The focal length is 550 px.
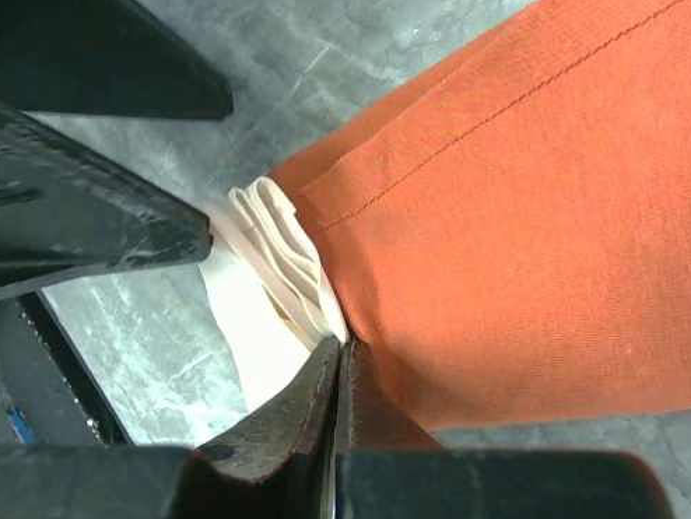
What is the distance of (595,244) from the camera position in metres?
0.106

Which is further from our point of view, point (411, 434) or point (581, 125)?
point (581, 125)

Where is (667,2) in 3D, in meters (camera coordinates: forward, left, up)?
(0.094, -0.055, 0.044)

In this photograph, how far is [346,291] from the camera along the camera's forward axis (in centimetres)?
14.3

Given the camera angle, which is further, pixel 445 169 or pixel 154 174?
pixel 154 174

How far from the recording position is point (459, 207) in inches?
4.79

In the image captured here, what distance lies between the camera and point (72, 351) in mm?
270

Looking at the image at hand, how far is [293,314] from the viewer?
0.491ft

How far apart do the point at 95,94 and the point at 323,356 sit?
3.91 inches

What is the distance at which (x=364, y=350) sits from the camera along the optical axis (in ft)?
0.435

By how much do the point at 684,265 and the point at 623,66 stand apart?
0.038m

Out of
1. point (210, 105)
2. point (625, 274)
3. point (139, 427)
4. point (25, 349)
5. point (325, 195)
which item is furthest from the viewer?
point (25, 349)

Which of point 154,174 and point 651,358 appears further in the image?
point 154,174

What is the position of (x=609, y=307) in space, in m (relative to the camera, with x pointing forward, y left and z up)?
(0.107, -0.052, -0.009)

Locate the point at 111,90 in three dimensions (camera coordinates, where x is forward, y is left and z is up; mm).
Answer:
(157, 65, 47)

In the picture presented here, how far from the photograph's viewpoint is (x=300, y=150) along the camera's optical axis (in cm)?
15.8

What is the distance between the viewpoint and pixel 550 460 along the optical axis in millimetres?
32

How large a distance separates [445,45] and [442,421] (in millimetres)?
90

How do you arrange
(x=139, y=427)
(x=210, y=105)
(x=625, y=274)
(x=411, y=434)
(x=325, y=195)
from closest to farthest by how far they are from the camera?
(x=411, y=434) < (x=625, y=274) < (x=325, y=195) < (x=210, y=105) < (x=139, y=427)

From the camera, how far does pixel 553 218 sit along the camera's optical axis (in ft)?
0.363

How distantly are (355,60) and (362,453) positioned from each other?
0.126 meters

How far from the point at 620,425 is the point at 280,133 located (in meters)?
0.117

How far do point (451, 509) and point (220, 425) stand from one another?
0.188 m
